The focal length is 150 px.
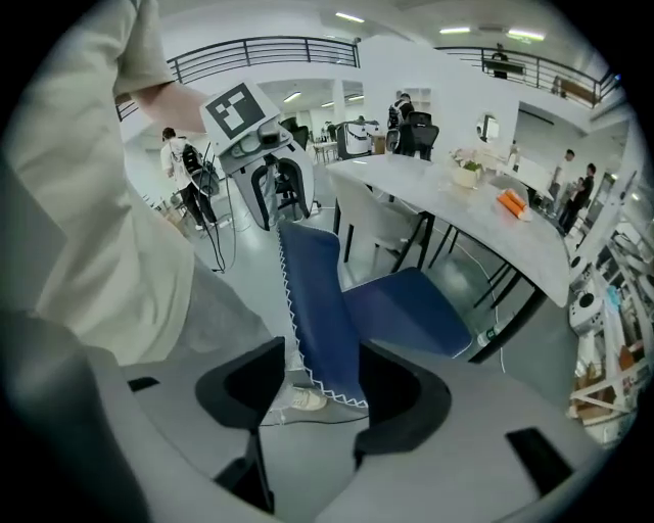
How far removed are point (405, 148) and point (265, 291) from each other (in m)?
2.475

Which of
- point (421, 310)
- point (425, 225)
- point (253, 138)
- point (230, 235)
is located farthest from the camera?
point (230, 235)

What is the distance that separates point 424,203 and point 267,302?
119.8 centimetres

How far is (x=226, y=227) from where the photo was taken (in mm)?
2050

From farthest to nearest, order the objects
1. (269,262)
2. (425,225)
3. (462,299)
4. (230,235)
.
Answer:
(230,235), (269,262), (462,299), (425,225)

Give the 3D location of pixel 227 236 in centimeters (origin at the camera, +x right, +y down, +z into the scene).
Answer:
(-132.0, -39.6, 188.7)

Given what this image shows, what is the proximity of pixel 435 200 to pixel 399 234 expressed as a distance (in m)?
0.215

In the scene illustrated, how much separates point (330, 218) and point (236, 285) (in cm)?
128.8

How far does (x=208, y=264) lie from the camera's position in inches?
61.50

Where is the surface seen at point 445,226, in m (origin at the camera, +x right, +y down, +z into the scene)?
(1.432, -0.465, 1.525)

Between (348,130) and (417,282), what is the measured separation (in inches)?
166.18

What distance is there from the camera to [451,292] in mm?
1031

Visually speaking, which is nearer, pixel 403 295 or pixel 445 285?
pixel 403 295

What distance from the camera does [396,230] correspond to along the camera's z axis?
595mm

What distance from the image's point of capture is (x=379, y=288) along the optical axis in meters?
0.610

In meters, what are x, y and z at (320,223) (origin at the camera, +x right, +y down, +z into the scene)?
(-0.045, -0.498, 1.777)

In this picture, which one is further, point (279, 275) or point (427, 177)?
point (279, 275)

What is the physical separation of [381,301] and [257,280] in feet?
3.746

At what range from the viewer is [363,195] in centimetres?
53.5

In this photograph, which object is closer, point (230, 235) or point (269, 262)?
point (269, 262)

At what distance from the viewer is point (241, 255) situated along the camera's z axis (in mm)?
1588

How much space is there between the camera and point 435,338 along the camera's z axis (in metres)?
0.437

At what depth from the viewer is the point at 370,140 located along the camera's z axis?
11.135 feet
